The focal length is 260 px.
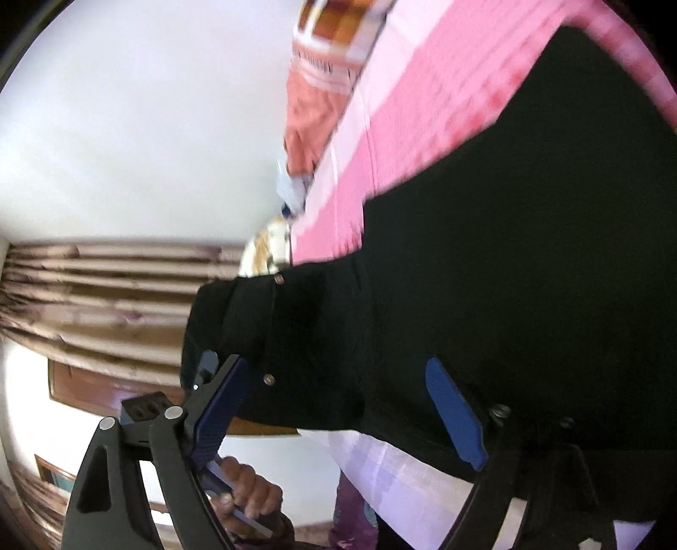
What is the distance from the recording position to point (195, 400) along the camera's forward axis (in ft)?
0.259

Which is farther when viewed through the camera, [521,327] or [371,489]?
[371,489]

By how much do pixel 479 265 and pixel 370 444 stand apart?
21.9cm

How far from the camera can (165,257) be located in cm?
112.0

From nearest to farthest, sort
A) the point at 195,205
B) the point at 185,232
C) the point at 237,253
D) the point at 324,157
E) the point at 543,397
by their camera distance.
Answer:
the point at 543,397 → the point at 324,157 → the point at 195,205 → the point at 185,232 → the point at 237,253

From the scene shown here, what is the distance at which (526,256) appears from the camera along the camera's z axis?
10.4 centimetres

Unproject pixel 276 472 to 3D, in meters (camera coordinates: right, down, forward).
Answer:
(-0.316, 0.964, 1.067)

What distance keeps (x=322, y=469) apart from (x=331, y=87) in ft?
5.069

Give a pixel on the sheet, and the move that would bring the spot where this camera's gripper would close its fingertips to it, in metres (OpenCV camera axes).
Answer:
[406, 127], offset (0.070, -0.199, 0.094)

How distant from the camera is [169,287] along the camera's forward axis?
106.8 centimetres

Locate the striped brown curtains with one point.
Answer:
[106, 287]

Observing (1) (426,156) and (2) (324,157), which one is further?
(2) (324,157)

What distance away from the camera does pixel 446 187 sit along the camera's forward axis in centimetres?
15.6

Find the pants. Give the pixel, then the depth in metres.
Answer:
(507, 254), 0.116 metres

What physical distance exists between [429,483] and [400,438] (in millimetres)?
46

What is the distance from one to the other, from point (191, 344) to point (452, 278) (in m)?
0.247

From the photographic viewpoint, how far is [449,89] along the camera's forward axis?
155 mm

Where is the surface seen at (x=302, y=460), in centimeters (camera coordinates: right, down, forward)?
(-18.3, 92.7, 114.7)

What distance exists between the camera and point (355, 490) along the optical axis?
0.249 metres

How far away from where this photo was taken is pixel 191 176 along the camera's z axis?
2.490 ft
